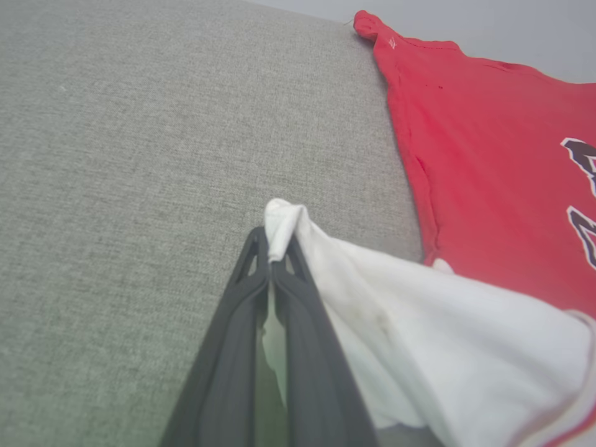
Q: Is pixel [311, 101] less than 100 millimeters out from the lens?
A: No.
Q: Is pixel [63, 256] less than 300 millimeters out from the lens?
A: Yes.
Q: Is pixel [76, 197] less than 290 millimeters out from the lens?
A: Yes.
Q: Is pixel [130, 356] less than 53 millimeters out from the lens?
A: No.
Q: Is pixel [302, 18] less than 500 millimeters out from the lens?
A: Yes.
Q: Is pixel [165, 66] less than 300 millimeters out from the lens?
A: Yes.
